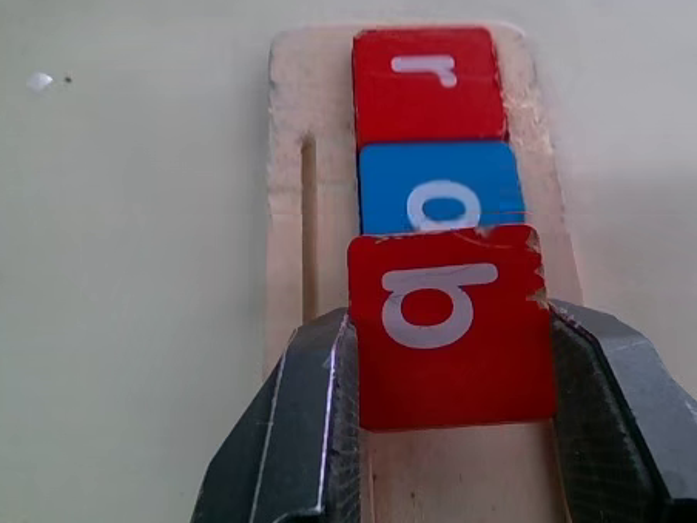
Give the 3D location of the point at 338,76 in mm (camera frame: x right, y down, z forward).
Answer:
(-2, -42, 139)

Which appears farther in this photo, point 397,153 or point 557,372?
point 397,153

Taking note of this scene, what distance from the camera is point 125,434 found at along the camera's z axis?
0.367 ft

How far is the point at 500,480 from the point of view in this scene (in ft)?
0.335

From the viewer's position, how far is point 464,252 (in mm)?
98

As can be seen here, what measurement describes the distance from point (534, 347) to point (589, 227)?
0.047m

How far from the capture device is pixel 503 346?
0.092 m

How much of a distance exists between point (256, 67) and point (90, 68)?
3.9cm

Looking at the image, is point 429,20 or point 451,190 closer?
point 451,190

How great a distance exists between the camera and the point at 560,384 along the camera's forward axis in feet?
0.284

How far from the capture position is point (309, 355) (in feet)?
0.265

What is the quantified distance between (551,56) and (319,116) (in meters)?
0.059

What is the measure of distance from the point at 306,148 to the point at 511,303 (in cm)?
5.9

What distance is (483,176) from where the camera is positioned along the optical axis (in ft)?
0.395

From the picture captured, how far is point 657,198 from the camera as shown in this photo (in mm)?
128

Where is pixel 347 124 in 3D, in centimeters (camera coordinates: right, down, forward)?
(0.0, -3.0, 13.4)

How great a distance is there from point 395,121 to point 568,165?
0.132 ft

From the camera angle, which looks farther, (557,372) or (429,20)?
(429,20)

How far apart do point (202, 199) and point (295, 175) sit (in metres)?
0.021

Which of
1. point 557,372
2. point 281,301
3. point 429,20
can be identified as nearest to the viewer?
point 557,372

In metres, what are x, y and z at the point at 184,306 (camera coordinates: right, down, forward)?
(-0.032, 0.009, 0.122)

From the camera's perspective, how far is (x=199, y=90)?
14.5 cm

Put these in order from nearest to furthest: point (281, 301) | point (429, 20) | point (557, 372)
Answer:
point (557, 372) < point (281, 301) < point (429, 20)
